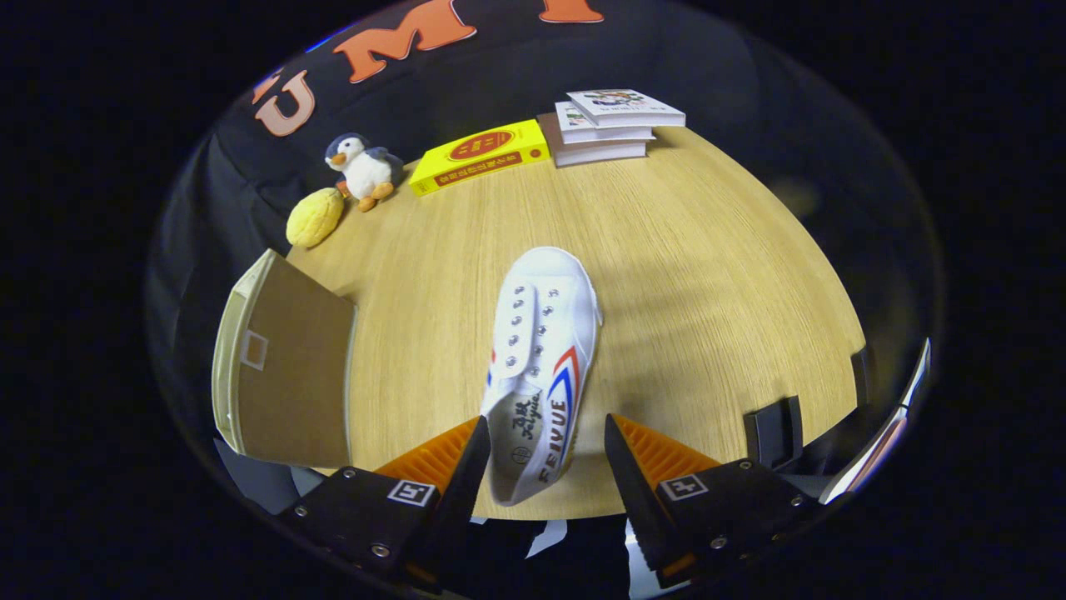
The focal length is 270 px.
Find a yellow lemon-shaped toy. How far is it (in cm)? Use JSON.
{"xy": [323, 198], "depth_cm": 44.3}
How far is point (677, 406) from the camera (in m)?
0.195
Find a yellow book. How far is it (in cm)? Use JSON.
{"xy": [505, 147], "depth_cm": 40.3}
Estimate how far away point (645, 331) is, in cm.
23.4
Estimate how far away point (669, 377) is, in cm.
20.9
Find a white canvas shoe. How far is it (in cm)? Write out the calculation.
Location: (550, 317)
Edge pixels: (489, 367), (583, 389)
Apparent size = √((583 - 489)² + (389 - 367)²) = 97 px
Physical size ≈ 6.9 cm
Distance from the camera = focal length · physical size / apparent size = 270 · 6.9 / 97 = 19.2 cm
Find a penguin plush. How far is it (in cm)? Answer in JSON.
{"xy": [371, 169], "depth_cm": 43.0}
